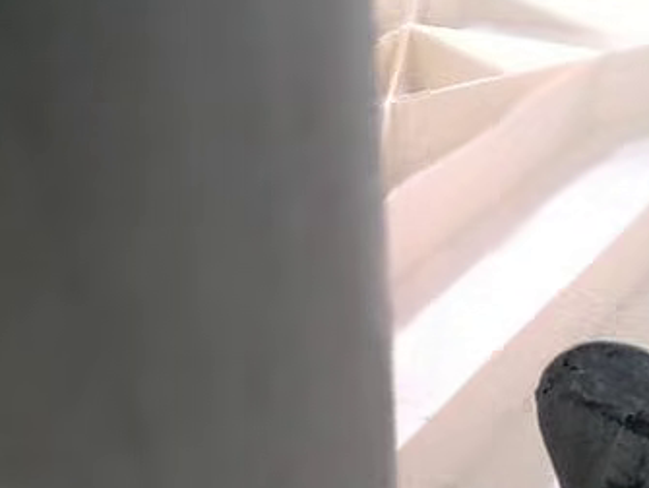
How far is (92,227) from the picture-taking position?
5.5 cm

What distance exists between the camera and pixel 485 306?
0.272 metres

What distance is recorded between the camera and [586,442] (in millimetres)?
85

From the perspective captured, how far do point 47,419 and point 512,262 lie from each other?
0.257 m

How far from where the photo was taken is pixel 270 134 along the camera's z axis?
5.8 centimetres

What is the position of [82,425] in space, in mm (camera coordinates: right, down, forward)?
(-17, 12, 52)

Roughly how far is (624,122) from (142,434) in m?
0.357

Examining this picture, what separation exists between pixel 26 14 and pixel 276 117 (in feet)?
0.059

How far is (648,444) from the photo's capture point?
0.076 metres

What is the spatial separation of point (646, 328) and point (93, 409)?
0.231m

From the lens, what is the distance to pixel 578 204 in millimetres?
322

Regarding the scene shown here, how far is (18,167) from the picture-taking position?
0.171 feet

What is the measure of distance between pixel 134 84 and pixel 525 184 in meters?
0.296

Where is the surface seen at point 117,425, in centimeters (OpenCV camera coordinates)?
(-1.4, 1.2, 5.2)

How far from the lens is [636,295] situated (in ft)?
0.866

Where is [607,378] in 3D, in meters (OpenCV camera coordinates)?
(0.031, 0.015, 0.090)

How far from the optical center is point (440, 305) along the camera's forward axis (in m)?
0.275
